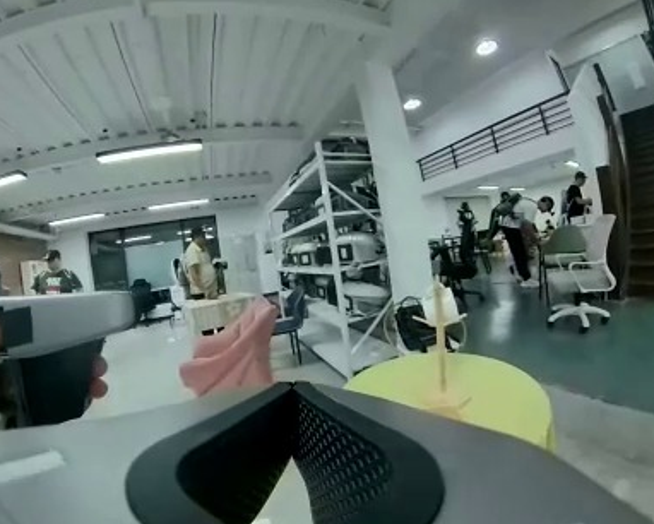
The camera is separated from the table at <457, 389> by 2.2 ft.
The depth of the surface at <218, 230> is 16.8 ft.
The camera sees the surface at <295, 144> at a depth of 11.1 ft.
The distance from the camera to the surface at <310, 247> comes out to 8.2 ft.
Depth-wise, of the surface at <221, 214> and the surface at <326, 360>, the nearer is the surface at <326, 360>.
